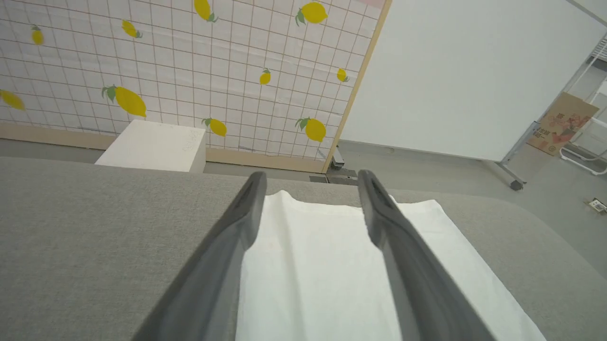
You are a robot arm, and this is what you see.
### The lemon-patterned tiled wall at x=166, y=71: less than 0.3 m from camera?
nope

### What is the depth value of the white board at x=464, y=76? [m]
1.028 m

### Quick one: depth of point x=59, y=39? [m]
0.580 m

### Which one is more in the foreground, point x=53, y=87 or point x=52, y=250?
point x=52, y=250

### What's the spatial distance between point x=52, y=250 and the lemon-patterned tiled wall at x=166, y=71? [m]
0.606 m

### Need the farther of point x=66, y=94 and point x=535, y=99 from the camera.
point x=535, y=99

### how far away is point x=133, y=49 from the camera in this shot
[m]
0.626 m

